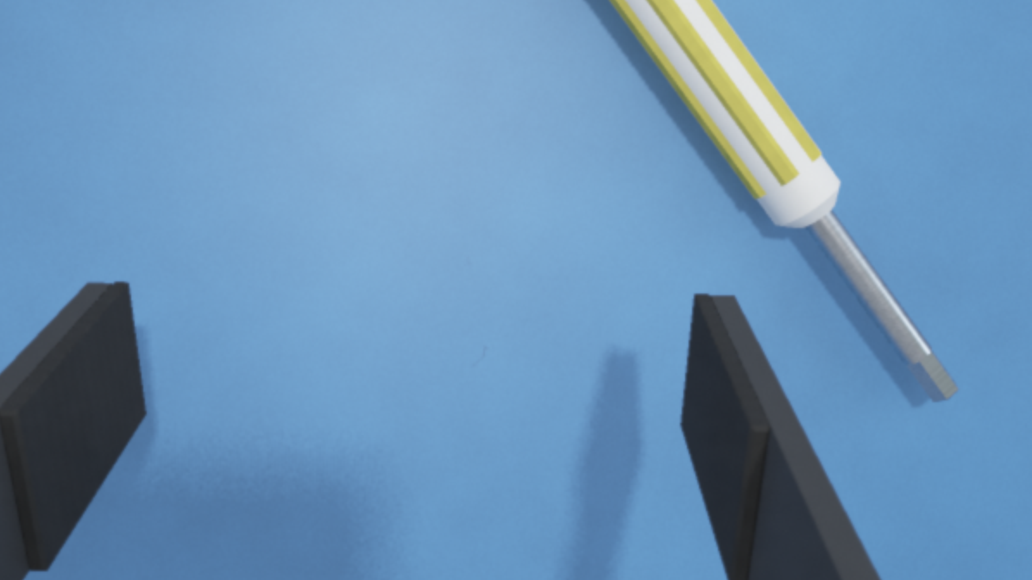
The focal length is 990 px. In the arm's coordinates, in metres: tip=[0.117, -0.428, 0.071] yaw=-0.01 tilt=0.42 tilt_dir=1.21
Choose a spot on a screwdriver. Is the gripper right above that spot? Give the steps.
Screwdriver: pixel (727, 90)
Going straight down, the gripper lands at: (400, 335)
Offset right in the picture: about 0.059 m
Offset up in the picture: about 0.047 m
Picture right, in the arm's axes = (cos(yaw), sin(yaw)) = (cos(-0.01), sin(-0.01)) = (1.000, -0.010)
Picture up, in the arm's axes = (-sin(yaw), cos(yaw)) = (0.010, 1.000)
Move = offset right * picture right + offset up * picture up = 0.059 * (1.000, -0.010) + 0.047 * (0.010, 1.000) = (0.059, 0.046) m
New position = tip + move = (0.117, -0.428) + (0.059, 0.046) = (0.176, -0.382) m
Length of the move = sqrt(0.059^2 + 0.046^2) = 0.075 m
Lined up (within 0.02 m)? 0.075 >= 0.02, so no
